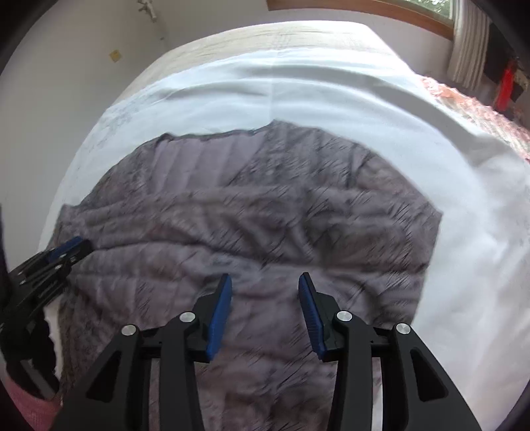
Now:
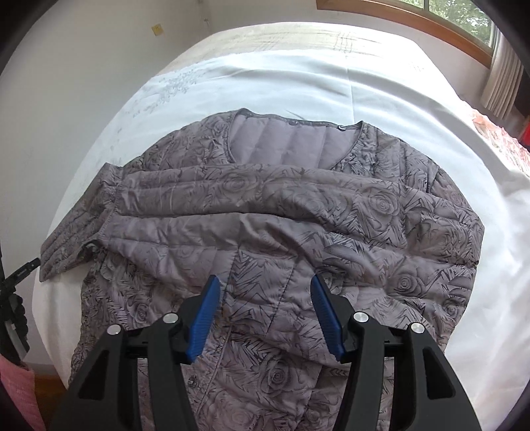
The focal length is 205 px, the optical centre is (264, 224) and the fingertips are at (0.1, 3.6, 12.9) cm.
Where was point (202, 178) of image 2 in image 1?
[121, 214]
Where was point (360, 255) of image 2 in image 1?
[254, 275]
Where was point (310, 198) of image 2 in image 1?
[195, 223]
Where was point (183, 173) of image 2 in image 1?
[111, 210]
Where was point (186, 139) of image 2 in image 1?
[118, 174]
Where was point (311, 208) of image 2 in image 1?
[194, 234]
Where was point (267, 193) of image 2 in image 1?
[160, 223]
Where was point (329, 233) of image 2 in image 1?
[213, 257]
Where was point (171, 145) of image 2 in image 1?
[109, 181]
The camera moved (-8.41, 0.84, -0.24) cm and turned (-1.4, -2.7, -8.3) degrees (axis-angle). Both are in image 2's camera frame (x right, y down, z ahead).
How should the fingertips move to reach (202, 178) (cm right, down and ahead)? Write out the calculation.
Match in image 1: (121, 214)
Lens distortion: too large to triangulate
Depth: about 19.6 cm
Right of the camera: about -6.3 cm
Down from the camera: about -4.7 cm
Offset = (right, down, depth) - fingertips = (-6.3, -4.7, 19.6) - (0.1, 3.6, 12.9) = (-6.4, -8.3, 6.7) cm
Would closing now pinch that exact spot? no
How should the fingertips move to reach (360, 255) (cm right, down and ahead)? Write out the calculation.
Match in image 1: (254, 275)
Lens distortion: too large to triangulate
Depth: about 14.9 cm
Right of the camera: about 7.6 cm
Down from the camera: about 2.4 cm
Offset = (right, down, depth) - fingertips = (7.6, 2.4, 14.9) - (0.1, 3.6, 12.9) = (7.5, -1.2, 2.0) cm
Would closing now pinch that exact spot? no
